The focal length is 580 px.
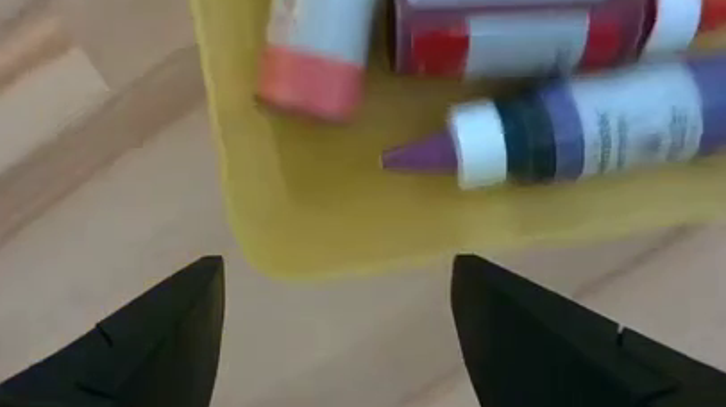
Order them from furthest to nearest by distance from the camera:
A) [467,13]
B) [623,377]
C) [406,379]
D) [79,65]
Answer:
[406,379] → [79,65] → [467,13] → [623,377]

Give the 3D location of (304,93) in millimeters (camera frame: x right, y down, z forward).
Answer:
(-19, -36, 185)

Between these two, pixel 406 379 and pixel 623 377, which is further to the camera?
pixel 406 379

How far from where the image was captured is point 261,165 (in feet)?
0.690

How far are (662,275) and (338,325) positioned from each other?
12.8cm

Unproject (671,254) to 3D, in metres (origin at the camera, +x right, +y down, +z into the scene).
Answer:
(0.118, 0.019, 0.240)

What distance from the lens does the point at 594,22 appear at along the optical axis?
0.618 feet

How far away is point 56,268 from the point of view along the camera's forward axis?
8.82 inches

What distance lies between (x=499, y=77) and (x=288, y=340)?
0.429 ft

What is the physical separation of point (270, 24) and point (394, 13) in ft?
0.132

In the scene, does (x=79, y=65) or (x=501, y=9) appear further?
(x=79, y=65)

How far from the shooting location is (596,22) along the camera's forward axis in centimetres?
18.8

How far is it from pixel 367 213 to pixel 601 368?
0.156 m

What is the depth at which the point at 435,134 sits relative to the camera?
19.9cm

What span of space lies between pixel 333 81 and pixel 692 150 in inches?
4.67

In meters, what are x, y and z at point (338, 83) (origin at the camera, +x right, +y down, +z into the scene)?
(-0.008, -0.039, 0.188)

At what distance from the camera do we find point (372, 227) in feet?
0.736

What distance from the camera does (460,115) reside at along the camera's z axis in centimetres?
19.8

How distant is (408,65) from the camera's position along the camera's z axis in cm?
18.6

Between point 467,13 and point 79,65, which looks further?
point 79,65

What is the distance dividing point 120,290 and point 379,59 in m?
0.138

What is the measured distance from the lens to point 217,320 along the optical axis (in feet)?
0.311

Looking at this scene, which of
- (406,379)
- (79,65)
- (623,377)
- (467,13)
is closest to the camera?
(623,377)
